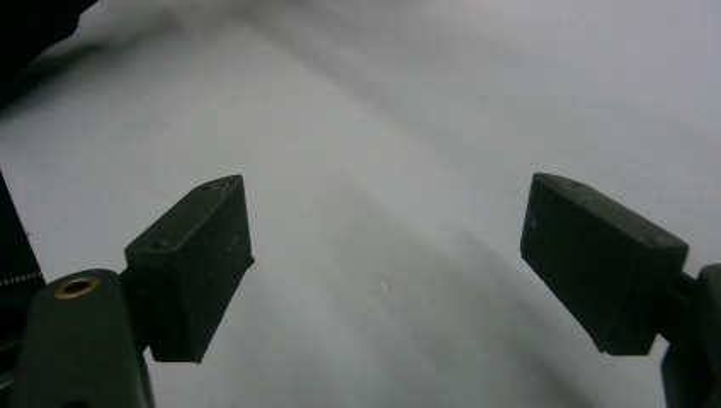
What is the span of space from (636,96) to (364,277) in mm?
123

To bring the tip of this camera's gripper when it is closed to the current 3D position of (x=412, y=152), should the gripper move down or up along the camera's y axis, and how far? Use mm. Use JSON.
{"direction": "up", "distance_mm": 27}

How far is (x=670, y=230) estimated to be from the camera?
0.11 meters

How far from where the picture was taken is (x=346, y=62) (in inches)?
7.33

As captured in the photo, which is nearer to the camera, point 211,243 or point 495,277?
point 211,243

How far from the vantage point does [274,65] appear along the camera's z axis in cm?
19.8

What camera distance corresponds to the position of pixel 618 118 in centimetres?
13.6

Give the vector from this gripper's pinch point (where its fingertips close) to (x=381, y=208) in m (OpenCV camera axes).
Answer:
(-0.001, -0.005, 0.029)

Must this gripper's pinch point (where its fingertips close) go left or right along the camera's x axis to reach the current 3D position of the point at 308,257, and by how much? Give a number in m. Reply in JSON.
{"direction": "left", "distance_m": 0.028}

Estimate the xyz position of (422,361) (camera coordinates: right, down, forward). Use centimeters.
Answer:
(1.9, 4.8, 11.2)

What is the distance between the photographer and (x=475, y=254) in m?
0.12

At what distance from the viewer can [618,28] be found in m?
0.16

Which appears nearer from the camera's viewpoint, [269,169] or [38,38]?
[269,169]

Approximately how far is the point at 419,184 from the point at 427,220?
16 millimetres

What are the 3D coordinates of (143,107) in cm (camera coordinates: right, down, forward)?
(-12.1, -5.4, 20.6)

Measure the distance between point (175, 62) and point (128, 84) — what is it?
1.26 inches

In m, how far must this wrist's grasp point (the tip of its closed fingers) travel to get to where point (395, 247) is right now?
0.02

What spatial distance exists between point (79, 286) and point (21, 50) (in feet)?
0.83

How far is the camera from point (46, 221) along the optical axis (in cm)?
17.9

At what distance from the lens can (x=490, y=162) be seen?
14.0 centimetres

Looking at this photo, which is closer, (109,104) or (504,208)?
(504,208)

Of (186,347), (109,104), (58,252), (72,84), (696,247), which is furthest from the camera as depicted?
(72,84)

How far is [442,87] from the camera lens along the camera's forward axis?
0.16 meters

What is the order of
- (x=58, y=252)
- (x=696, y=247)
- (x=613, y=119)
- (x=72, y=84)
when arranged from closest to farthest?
(x=696, y=247) < (x=613, y=119) < (x=58, y=252) < (x=72, y=84)

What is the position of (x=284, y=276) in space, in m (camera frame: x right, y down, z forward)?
(-0.028, 0.027, 0.136)

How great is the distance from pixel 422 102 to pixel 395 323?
9.5 centimetres

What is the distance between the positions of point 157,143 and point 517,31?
0.18 metres
